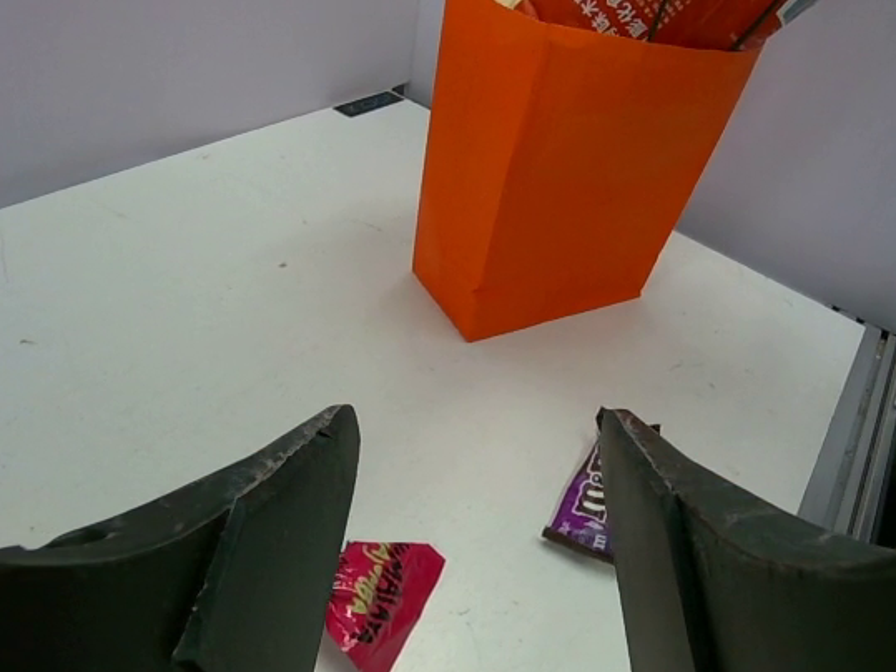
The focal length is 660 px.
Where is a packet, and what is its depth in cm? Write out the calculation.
Pixel: (384, 583)
Endpoints: (347, 652), (402, 544)
Apparent span = √((402 − 347)² + (652 − 544)²) = 121 px
True span ≈ 7.0 cm
Depth = focal length × true span / apparent span = 660 × 7.0 / 121 = 38.2 cm
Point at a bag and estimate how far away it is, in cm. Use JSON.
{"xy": [572, 138], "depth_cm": 47.1}
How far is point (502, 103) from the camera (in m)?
0.44
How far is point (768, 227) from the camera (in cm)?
78.2
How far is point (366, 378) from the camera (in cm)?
51.9
